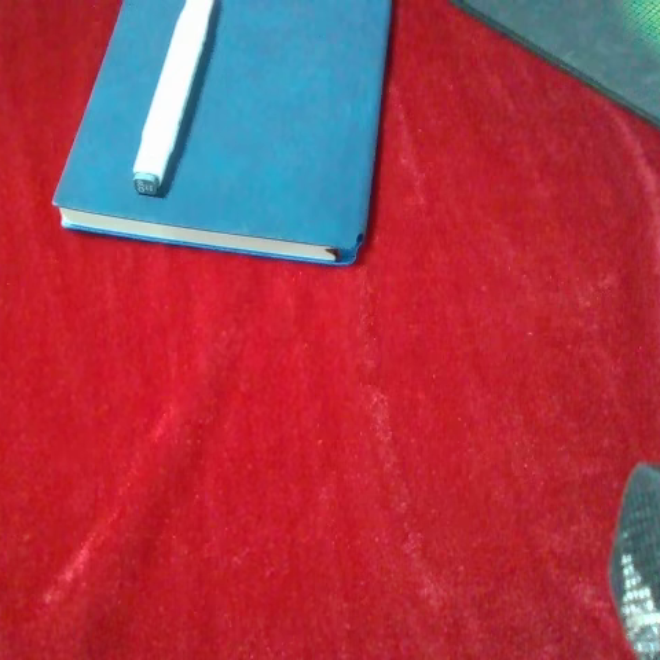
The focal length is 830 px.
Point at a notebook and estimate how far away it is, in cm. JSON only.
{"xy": [281, 139], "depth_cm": 44.5}
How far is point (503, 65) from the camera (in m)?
0.493
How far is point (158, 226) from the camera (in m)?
0.420
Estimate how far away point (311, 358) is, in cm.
39.5
